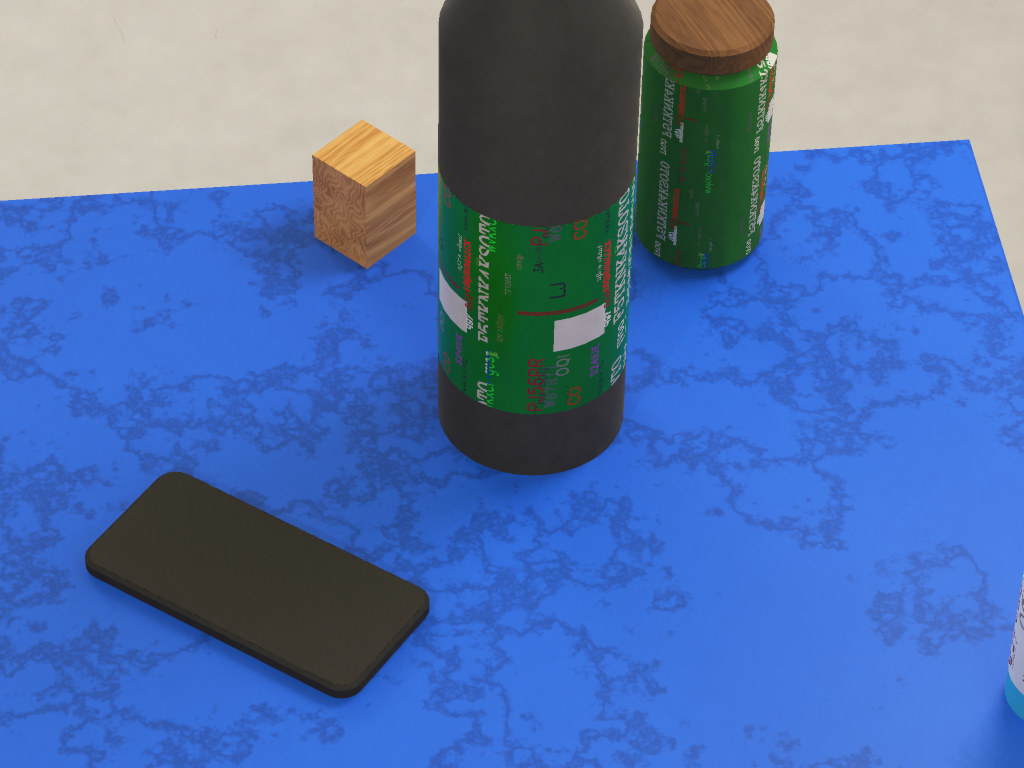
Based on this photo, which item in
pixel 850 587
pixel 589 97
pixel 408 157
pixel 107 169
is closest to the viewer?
pixel 589 97

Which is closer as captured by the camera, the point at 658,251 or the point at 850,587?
the point at 850,587

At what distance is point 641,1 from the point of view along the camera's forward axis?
3455 mm

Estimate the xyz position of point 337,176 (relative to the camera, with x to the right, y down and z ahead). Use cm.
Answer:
(-8.4, -10.0, 179.3)

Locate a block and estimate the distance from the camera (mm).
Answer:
(364, 193), 1785 mm

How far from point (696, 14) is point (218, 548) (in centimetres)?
33.9

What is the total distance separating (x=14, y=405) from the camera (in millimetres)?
1747

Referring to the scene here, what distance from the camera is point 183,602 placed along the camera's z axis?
1648 millimetres

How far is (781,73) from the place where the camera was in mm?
3383

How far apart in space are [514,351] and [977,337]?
25.7 cm

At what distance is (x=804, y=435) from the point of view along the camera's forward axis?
174.1cm

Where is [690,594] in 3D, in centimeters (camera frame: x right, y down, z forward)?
(8.0, 9.5, 166.8)

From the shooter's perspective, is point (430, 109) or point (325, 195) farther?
point (430, 109)

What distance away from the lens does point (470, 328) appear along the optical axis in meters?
1.669

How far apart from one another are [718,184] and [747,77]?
6.2 centimetres

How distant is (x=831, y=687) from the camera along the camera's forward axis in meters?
1.629

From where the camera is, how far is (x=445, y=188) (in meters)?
1.631

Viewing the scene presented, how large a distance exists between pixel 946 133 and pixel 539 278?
174.5 cm
